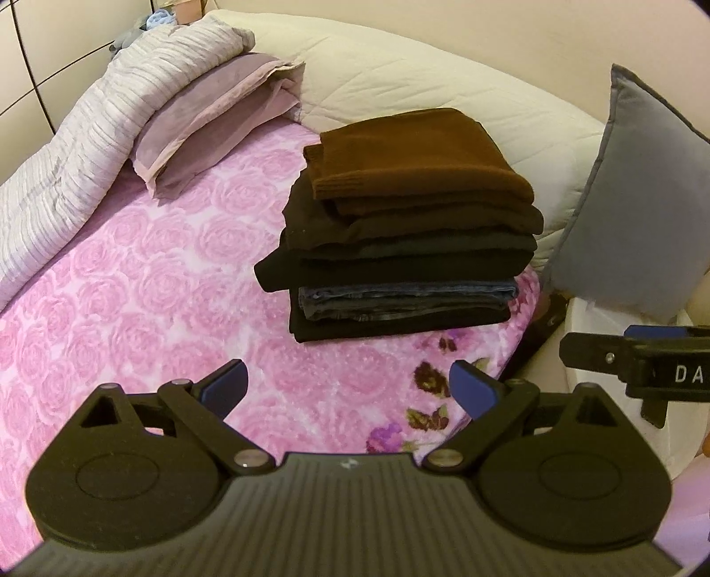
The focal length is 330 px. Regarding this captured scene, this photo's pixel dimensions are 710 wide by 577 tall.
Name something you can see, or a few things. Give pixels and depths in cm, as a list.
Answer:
- pink rose-patterned blanket [147,284]: 52.1 cm
- rolled pale striped duvet [80,147]: 50.3 cm

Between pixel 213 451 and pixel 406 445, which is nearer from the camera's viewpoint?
pixel 213 451

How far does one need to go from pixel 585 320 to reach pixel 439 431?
14.14 inches

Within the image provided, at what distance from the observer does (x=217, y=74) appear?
0.659m

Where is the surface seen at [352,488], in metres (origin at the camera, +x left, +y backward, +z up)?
(0.000, -0.052, -0.038)

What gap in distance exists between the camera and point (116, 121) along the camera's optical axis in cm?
52.9

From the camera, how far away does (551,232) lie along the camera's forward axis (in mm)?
508

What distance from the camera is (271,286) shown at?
0.403 meters

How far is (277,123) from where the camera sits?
834 millimetres

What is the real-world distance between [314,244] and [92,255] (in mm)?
552

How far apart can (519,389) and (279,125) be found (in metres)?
0.904

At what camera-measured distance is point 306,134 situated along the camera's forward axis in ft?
2.639

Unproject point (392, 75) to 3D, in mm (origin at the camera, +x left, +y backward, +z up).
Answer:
(-90, -607, 434)

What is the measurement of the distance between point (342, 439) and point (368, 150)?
400 mm

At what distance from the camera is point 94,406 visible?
67 millimetres

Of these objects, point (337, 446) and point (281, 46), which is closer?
point (337, 446)

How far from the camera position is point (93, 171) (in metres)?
0.553

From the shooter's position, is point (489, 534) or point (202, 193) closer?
point (489, 534)
